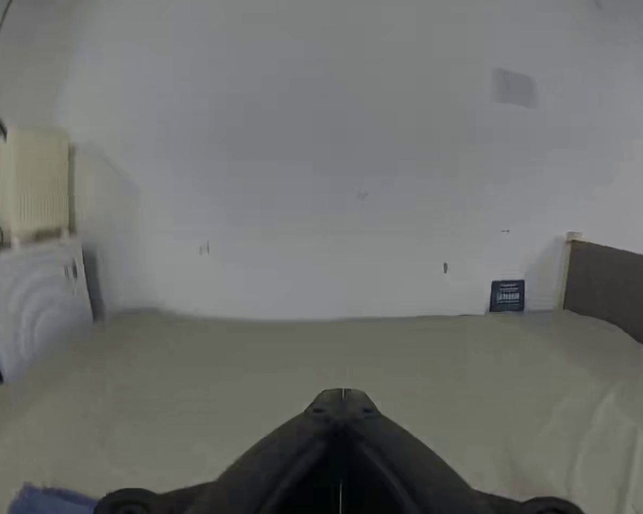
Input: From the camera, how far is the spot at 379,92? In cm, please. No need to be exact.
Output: Estimated at 106 cm.
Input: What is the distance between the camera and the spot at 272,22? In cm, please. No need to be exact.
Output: The depth is 104 cm.
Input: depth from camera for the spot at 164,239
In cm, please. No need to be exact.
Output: Depth: 121 cm.
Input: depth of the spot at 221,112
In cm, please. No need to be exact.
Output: The depth is 112 cm.
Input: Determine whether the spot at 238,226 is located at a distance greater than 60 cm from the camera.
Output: Yes
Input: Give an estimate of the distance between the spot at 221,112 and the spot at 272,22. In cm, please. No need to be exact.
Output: Just about 45 cm.
